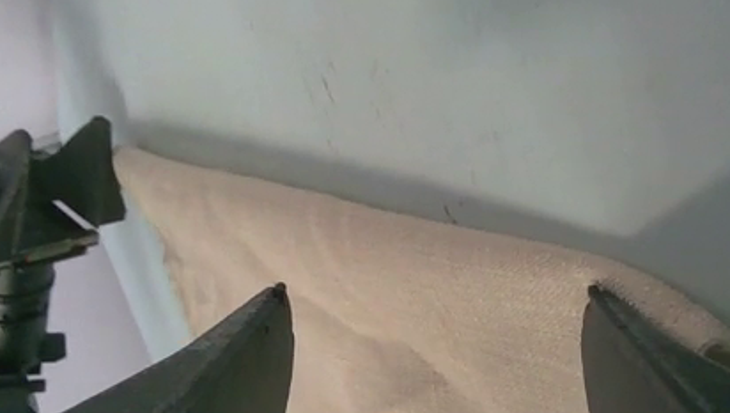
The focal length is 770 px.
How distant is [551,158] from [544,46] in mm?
22

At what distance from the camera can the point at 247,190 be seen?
32.0 cm

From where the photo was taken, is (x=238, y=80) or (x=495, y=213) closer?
(x=495, y=213)

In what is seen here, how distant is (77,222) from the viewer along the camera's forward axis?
0.546 meters

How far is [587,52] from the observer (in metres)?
0.129

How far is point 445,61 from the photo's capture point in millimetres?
170

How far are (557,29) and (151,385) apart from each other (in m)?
0.089

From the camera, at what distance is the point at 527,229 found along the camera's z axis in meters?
0.162

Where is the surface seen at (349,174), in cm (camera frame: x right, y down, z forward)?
(-0.4, -1.0, 23.7)

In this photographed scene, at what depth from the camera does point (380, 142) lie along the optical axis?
0.212 meters

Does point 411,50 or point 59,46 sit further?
point 59,46

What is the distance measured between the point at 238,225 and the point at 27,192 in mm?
219

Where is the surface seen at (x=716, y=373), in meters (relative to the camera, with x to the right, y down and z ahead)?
(0.046, 0.022, 0.095)

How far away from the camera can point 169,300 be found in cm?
67.1

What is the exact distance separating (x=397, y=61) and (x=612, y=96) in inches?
2.81

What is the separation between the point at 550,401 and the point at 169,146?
0.327 m

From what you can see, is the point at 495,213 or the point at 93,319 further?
the point at 93,319

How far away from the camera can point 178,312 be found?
2.140ft

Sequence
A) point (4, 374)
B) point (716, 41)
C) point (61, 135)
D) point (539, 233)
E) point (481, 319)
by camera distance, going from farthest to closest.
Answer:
1. point (61, 135)
2. point (4, 374)
3. point (481, 319)
4. point (539, 233)
5. point (716, 41)

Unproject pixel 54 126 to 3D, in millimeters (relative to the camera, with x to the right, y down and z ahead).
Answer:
(-382, -99, 991)

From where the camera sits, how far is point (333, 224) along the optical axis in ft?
0.781

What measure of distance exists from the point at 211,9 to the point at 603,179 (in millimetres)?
208

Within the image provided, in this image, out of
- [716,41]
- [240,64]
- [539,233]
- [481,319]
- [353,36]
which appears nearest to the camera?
[716,41]
